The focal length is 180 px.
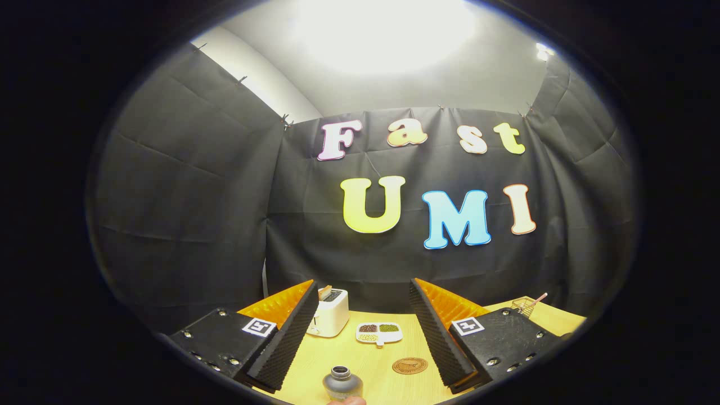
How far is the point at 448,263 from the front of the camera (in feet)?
2.365

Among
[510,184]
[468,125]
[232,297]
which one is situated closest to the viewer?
[232,297]

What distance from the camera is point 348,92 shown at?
6.626 ft

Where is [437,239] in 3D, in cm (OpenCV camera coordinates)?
(31.9, 14.8, 75.8)

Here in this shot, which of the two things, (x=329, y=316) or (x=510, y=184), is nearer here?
(x=329, y=316)

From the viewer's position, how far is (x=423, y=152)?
91.3 centimetres

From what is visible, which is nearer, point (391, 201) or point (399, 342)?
point (399, 342)

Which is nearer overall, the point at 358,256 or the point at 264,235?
the point at 358,256

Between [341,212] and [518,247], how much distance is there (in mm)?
928

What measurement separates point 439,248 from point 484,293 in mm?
363

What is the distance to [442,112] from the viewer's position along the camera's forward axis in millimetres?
1000

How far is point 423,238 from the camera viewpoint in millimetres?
771

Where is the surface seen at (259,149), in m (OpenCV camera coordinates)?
(-0.661, -0.433, 0.953)

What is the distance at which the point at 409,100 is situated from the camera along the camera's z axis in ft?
6.621

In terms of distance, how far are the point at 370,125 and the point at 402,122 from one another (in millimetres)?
198

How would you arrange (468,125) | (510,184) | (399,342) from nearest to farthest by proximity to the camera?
(399,342), (510,184), (468,125)

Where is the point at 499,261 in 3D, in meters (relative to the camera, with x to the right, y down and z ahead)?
(0.640, 0.283, 0.674)

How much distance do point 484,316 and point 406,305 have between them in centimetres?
76.0

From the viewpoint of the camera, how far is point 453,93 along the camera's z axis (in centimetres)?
169.0

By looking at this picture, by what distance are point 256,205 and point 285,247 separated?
314 mm

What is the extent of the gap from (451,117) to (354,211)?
96.0 cm

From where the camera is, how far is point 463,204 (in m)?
0.786

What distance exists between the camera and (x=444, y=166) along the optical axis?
868mm
